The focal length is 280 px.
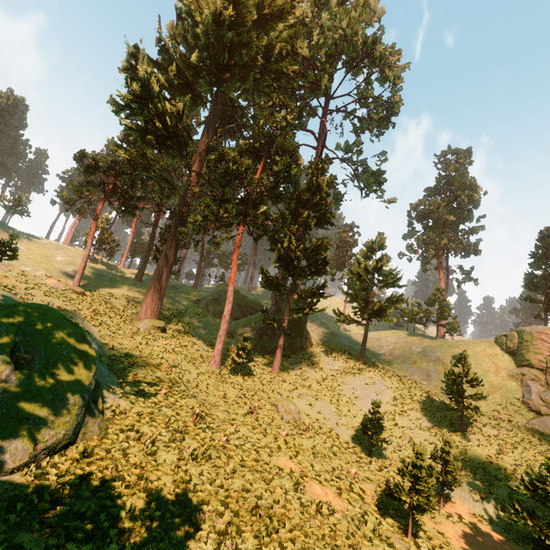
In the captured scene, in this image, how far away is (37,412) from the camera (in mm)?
9461

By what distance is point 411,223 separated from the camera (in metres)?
60.8

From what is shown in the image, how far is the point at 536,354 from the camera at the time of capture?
98.2ft

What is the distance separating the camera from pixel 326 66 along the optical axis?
1284 inches

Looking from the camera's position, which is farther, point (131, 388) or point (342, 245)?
point (342, 245)

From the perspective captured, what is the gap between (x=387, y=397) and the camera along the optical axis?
25.9 metres

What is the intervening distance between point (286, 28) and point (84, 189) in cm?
3403

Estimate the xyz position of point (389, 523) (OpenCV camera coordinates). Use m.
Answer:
(4.89, 10.61, 11.73)

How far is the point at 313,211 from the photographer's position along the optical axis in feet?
99.8

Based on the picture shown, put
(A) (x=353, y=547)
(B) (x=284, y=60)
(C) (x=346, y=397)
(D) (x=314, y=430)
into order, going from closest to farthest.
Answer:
(A) (x=353, y=547) < (D) (x=314, y=430) < (C) (x=346, y=397) < (B) (x=284, y=60)

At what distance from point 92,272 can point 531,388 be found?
179 ft

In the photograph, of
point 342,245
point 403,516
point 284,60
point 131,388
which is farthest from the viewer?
point 342,245

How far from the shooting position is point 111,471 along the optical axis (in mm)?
9906

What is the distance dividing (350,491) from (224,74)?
126 feet

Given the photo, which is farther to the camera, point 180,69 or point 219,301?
point 219,301

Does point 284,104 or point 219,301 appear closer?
point 284,104

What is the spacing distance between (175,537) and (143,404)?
6.82m

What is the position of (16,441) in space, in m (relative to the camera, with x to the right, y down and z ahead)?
(-8.22, 5.30, 8.76)

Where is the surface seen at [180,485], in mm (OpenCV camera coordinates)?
(-3534, 7924, 10328)

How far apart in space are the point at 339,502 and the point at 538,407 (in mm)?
27725

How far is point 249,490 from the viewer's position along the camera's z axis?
442 inches

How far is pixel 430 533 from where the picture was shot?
1234 centimetres

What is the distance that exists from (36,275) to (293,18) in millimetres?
46041
